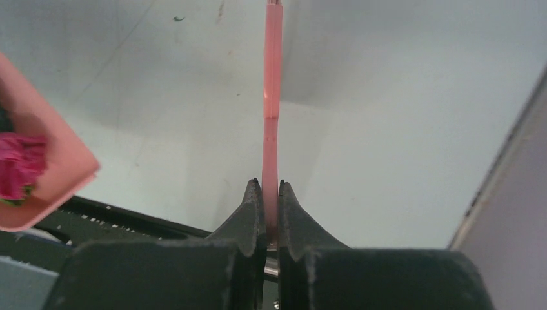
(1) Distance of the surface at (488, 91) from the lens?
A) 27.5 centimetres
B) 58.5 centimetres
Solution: A)
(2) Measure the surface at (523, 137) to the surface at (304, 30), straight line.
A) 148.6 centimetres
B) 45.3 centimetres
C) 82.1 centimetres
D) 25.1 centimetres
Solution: D)
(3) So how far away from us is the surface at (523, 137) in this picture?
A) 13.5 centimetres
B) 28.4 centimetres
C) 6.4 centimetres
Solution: B)
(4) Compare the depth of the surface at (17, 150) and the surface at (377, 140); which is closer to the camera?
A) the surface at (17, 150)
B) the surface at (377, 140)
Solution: A)
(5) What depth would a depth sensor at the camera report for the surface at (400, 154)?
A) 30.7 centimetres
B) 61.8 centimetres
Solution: A)
